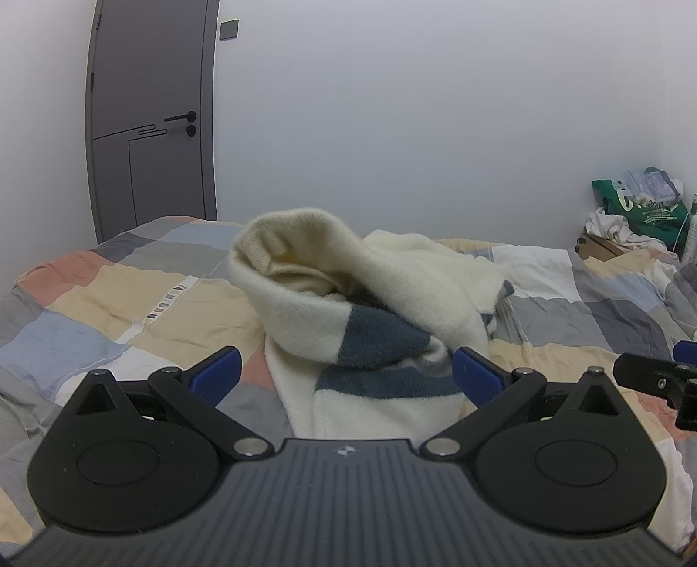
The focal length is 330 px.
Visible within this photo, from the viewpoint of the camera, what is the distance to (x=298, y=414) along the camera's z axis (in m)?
0.317

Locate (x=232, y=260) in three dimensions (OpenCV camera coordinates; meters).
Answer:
(-0.141, -0.027, 0.357)

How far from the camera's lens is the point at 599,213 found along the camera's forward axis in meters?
1.086

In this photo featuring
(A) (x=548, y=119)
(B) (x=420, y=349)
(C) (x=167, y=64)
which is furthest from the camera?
(C) (x=167, y=64)

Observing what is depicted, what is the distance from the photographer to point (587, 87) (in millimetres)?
925

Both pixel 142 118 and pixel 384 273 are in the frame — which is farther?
pixel 142 118

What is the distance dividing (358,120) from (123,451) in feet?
4.606

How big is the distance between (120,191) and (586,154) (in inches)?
103.72

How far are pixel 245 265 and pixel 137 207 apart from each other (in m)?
1.892

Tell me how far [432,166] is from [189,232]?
3.200 ft

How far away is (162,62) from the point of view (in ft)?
4.088

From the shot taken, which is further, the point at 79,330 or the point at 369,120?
the point at 369,120

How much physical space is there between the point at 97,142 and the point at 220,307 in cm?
210.2

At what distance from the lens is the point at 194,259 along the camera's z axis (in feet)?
2.317

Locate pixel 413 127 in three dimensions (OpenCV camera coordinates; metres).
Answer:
(0.247, -0.643, 1.215)

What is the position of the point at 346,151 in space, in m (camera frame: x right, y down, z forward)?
(-0.033, -0.568, 1.324)

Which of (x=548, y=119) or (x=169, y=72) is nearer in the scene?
(x=548, y=119)

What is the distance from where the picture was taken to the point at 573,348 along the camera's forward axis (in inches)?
18.31

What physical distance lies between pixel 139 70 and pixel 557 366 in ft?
7.434

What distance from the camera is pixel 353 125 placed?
126.3 centimetres

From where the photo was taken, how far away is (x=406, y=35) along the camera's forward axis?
3.374 feet

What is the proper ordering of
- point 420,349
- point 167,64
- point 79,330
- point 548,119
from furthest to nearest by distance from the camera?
point 167,64
point 548,119
point 79,330
point 420,349

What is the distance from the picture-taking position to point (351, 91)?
119.6cm
